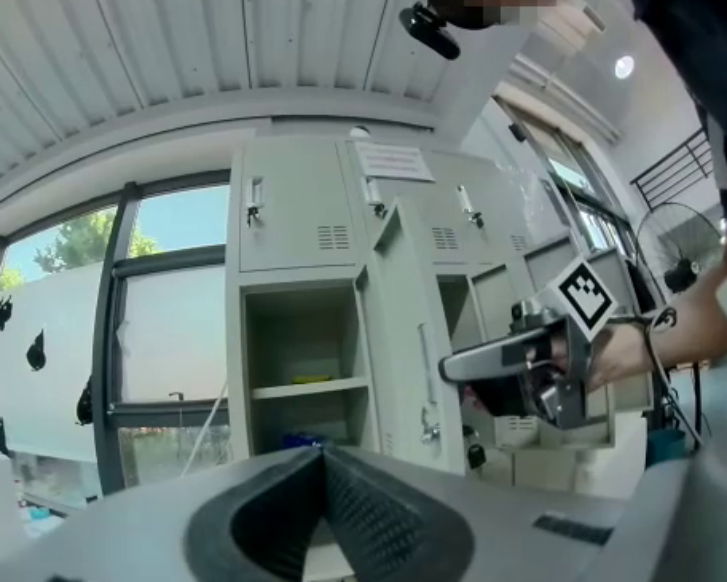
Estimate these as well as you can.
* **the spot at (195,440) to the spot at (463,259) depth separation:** 232 mm
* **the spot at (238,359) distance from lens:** 392 mm
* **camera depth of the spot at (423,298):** 251 mm
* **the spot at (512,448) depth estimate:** 442 mm
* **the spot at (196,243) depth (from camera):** 1220 mm
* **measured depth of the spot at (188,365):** 953 mm
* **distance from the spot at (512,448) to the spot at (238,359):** 620 mm
